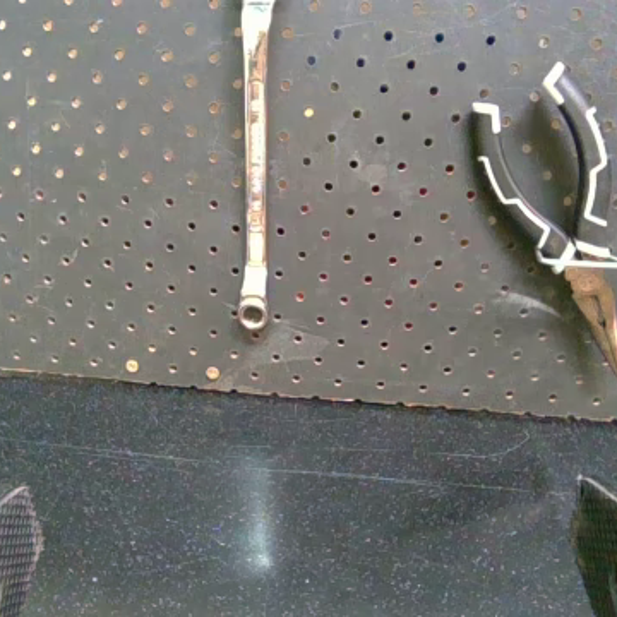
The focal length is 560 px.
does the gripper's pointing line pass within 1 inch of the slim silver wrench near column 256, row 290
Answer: No
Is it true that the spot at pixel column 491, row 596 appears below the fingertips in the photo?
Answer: Yes.
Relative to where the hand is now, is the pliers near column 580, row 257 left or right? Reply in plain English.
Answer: The side of the gripper that the pliers near column 580, row 257 is on is the right.
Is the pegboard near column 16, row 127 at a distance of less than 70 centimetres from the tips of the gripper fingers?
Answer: Yes
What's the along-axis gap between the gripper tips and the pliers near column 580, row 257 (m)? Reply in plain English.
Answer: The approach depth from the fingertips to the pliers near column 580, row 257 is about 0.217 metres.
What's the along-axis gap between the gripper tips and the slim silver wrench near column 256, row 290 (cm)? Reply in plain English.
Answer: Projected onto the approach axis, the distance from the fingertips to the slim silver wrench near column 256, row 290 comes to 21.9 centimetres.
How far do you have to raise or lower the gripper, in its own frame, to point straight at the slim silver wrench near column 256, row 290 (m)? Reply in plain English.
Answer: The TCP, moving up or down in the gripper's own frame to center on the slim silver wrench near column 256, row 290, needs to go 0.059 metres down.
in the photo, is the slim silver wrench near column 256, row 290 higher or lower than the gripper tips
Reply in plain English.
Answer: In the photo, the slim silver wrench near column 256, row 290 appears higher than the gripper tips.
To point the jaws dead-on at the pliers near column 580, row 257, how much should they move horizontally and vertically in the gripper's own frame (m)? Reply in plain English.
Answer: To center the pliers near column 580, row 257 on the tool axis, the gripper moves 0.141 metres right and 0.033 metres down.
